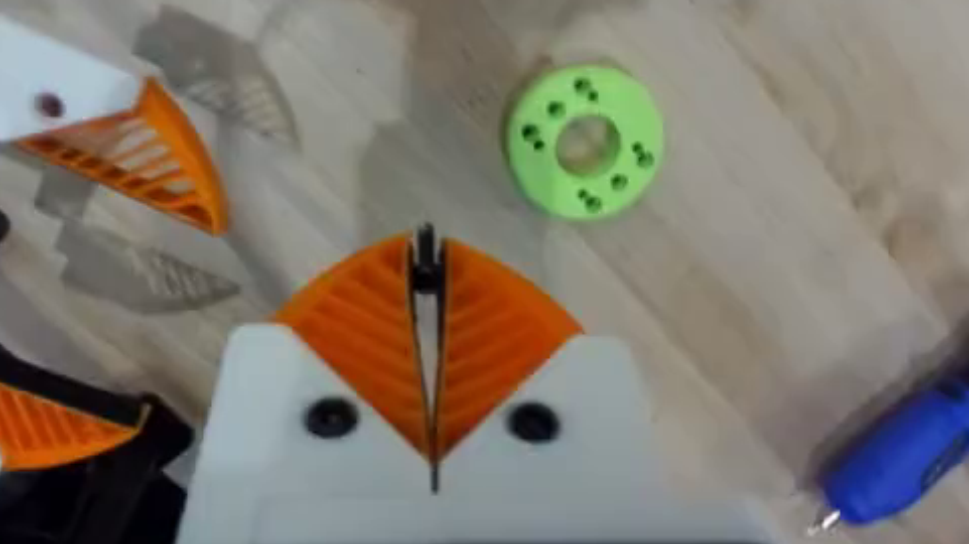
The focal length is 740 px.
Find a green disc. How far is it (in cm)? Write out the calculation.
Location: (577, 93)
Edge pixels: (506, 142), (661, 142)
Size in the image = 661 - 506 = 155 px
True size ≈ 8.8 cm
Depth = focal length × true size / size in the image = 740 × 8.8 / 155 = 42.0 cm
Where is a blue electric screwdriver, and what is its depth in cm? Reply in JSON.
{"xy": [953, 418], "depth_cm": 46.6}
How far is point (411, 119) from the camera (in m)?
0.430
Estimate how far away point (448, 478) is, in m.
0.128
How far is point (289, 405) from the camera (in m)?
0.141
